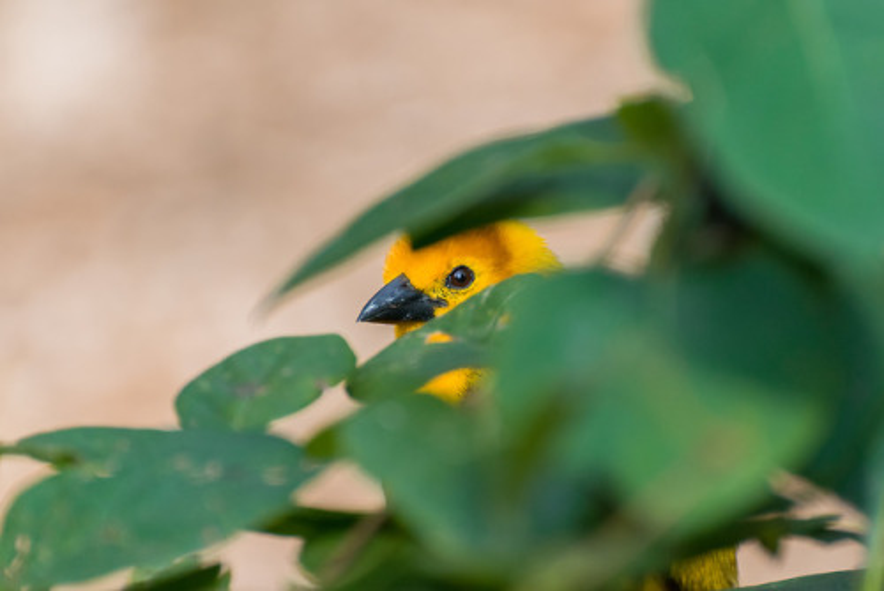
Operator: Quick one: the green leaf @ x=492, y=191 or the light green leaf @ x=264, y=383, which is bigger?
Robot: The green leaf
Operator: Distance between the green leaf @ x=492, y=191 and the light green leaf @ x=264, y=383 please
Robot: 9.6 centimeters
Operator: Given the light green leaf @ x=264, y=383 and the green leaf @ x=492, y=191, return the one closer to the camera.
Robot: The green leaf
